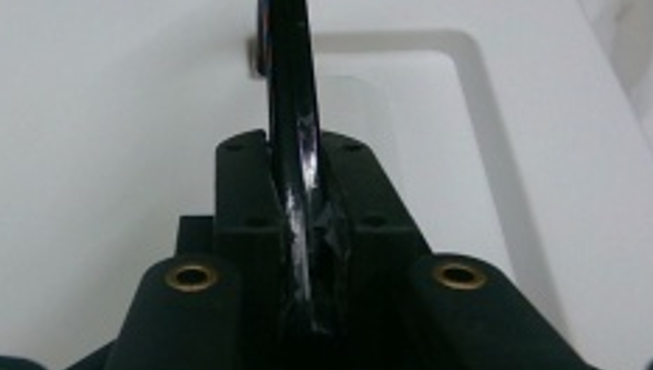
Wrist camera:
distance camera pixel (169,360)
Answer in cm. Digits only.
6.1
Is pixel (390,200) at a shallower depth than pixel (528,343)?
No
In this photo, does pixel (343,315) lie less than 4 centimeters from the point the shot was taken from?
No
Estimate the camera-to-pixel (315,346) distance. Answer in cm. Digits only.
8.6
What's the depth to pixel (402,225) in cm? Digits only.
8.6
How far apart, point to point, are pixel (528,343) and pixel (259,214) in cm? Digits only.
3.9
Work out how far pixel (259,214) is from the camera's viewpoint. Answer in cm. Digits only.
8.7
